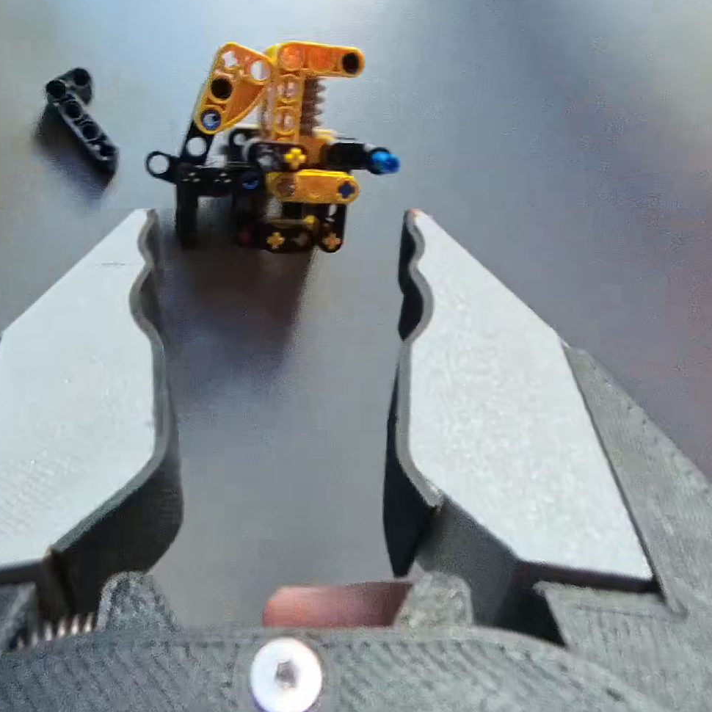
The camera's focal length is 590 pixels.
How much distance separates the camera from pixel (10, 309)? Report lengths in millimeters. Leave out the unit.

151

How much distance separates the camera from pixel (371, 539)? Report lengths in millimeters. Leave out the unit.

180

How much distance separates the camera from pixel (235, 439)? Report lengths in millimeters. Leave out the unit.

170

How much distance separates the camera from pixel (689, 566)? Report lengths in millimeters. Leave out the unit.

72

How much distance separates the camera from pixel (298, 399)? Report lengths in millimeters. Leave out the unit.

178

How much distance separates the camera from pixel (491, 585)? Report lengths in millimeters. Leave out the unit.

72

